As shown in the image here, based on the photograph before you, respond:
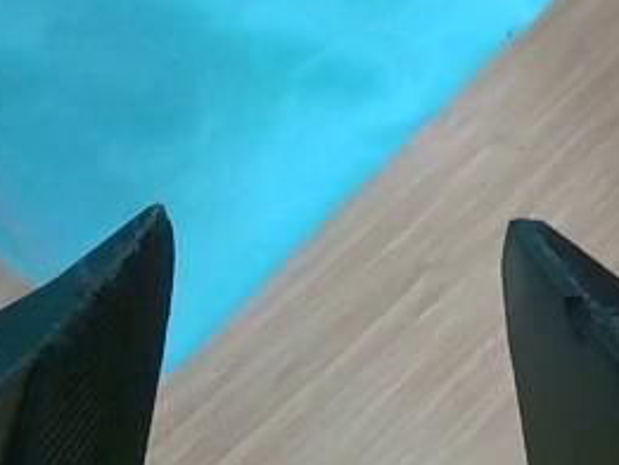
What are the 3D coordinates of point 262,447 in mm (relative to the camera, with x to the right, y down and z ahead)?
(-15, 71, 325)

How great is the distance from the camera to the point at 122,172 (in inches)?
8.92

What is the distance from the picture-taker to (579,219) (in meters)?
0.354

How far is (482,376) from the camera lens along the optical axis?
0.355 m

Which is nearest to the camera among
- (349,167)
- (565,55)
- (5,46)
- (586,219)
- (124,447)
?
(124,447)

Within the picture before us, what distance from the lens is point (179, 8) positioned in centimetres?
22.4

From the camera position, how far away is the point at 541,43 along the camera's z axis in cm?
32.5

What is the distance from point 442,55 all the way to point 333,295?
0.341 ft

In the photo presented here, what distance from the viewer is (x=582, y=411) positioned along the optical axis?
10.1cm

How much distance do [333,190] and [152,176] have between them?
49 millimetres

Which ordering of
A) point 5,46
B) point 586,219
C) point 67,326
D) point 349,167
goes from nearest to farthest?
point 67,326 → point 5,46 → point 349,167 → point 586,219

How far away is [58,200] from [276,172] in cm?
5.3

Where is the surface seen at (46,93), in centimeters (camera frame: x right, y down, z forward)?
(-6.2, -3.3, 22.0)

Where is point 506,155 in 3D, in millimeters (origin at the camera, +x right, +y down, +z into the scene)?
(71, -28, 332)

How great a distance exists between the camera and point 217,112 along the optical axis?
230mm

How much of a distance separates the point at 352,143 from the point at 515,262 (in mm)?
113

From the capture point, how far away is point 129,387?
121 mm

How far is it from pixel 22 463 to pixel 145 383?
0.155 feet

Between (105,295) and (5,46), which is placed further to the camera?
(5,46)

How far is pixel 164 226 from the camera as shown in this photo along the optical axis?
145mm

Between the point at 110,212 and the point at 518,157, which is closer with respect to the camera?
the point at 110,212

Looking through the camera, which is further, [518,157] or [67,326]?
[518,157]
